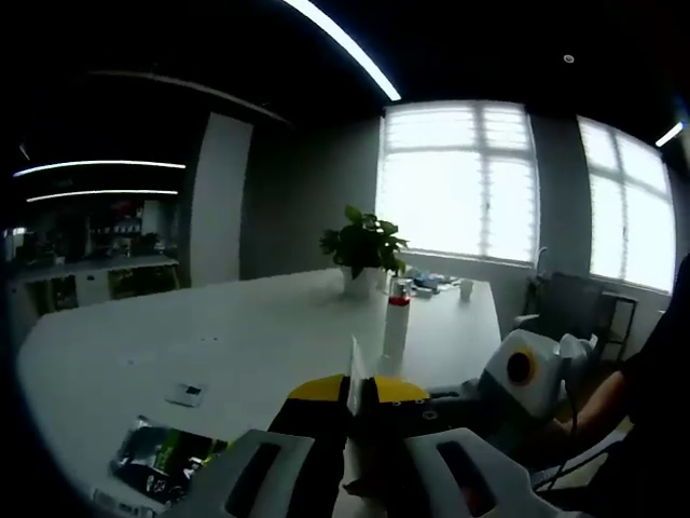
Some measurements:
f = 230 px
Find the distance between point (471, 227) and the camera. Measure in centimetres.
roughly 200.5 centimetres

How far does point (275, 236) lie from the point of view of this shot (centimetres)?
roughly 320.4 centimetres

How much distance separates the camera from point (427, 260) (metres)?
roughly 2.212 metres

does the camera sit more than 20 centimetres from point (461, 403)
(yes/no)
no

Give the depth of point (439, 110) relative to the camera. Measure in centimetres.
roughly 196.8 centimetres

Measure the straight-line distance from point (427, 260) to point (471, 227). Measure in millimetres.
roughly 567 millimetres

